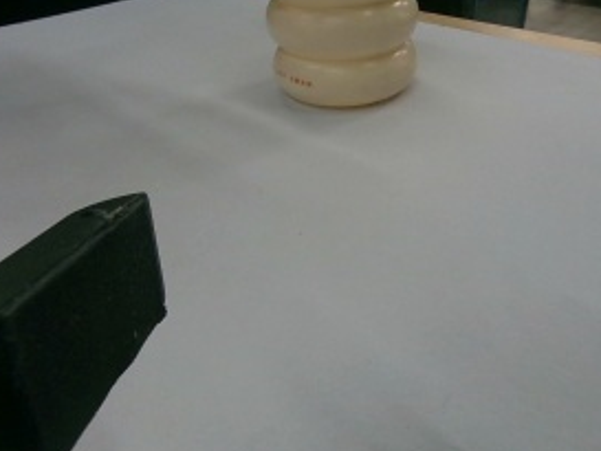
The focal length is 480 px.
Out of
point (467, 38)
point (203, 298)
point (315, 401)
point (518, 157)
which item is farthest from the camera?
point (467, 38)

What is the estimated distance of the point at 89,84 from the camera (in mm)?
404

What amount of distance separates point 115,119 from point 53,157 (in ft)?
0.17

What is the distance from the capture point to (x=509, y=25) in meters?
1.91

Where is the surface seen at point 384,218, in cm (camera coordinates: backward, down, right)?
(-22.2, -0.3, 4.0)

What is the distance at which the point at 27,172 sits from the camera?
0.973 ft

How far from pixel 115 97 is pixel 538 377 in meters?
0.35

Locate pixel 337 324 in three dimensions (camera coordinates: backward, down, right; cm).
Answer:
(-17.6, 3.6, 1.4)

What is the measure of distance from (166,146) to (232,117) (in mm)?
49

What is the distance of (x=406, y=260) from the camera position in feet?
0.65

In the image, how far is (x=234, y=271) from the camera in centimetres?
20.7

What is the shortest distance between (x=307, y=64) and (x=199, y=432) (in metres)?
0.23

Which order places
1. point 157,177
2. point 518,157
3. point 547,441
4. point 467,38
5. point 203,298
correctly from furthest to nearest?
1. point 467,38
2. point 157,177
3. point 518,157
4. point 203,298
5. point 547,441

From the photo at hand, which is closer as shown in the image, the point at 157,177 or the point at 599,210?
the point at 599,210

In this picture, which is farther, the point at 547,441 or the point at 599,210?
the point at 599,210

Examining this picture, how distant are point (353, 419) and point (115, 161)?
0.713 feet

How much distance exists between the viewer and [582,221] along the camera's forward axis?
20.2 cm

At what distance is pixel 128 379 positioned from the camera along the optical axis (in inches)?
6.72

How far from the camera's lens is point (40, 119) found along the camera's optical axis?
0.36m

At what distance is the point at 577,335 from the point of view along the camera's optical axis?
0.512ft

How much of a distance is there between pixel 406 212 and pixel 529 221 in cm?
5.7

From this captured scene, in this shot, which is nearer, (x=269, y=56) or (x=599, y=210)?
(x=599, y=210)

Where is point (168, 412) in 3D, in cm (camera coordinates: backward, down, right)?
(-15.8, 5.9, -4.1)
